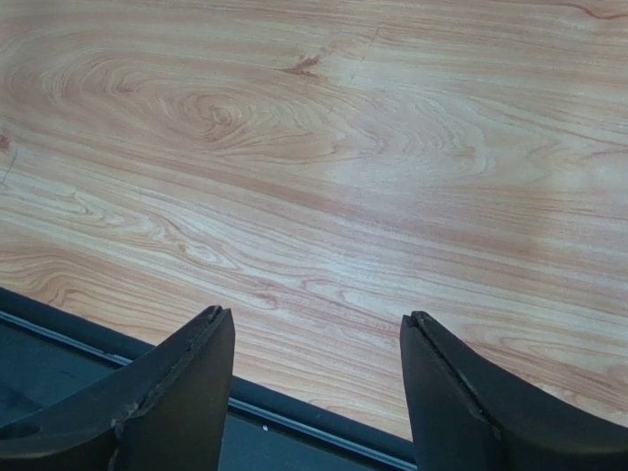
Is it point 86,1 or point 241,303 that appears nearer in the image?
point 241,303

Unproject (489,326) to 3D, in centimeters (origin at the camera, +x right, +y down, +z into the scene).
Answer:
(9.7, 5.0, 31.8)

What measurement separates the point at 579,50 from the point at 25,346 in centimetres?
44.0

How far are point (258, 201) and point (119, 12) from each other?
0.551 ft

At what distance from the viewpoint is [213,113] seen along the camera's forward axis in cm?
37.8

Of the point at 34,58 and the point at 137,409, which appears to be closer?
the point at 137,409

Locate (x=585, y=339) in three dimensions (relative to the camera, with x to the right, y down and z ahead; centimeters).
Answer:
(14.1, 5.4, 29.9)

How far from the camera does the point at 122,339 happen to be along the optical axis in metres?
0.424

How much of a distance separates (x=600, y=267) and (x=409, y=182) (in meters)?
0.109

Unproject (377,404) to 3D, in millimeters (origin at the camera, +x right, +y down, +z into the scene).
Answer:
(39, 102, 347)

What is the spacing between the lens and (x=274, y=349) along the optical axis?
0.373m

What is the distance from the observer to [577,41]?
0.291 m

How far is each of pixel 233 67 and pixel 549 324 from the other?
24.2 cm

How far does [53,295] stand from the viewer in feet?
1.465

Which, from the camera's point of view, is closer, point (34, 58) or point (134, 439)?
point (134, 439)

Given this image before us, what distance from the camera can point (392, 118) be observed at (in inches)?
13.05

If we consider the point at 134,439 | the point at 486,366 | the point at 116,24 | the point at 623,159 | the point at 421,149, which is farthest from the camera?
the point at 116,24

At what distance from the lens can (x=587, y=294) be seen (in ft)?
0.977

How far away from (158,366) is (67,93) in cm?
38.1

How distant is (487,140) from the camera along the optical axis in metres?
0.312

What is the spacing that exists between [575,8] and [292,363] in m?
0.255

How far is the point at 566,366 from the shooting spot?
0.304 m

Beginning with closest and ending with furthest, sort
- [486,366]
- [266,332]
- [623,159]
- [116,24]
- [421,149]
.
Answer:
[486,366] < [623,159] < [421,149] < [266,332] < [116,24]
